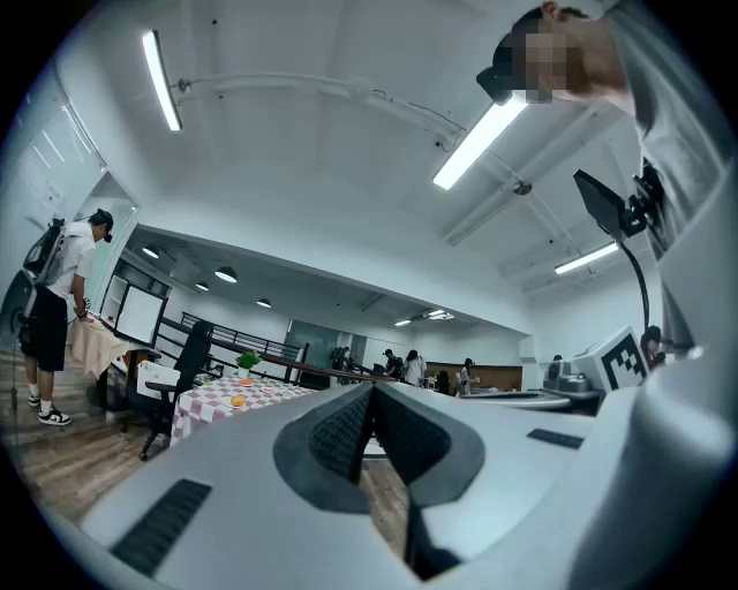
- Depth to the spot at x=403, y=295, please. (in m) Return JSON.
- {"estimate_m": 2.420}
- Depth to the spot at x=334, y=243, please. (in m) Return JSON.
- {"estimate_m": 2.307}
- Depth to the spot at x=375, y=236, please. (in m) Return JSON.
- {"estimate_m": 2.546}
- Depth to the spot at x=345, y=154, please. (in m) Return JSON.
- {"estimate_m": 2.086}
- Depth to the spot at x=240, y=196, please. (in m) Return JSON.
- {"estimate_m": 2.069}
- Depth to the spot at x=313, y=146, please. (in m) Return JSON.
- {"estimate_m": 1.993}
